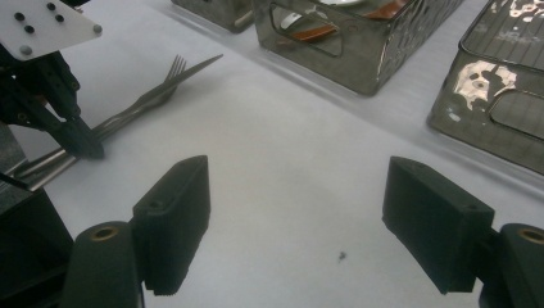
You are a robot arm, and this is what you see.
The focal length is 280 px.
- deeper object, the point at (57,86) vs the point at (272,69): The point at (272,69)
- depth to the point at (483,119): 19.4 cm
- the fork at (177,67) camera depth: 32.7 cm
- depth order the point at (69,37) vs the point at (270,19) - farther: The point at (270,19)
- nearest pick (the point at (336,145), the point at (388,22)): The point at (388,22)
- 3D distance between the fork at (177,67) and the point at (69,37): 14.5 cm
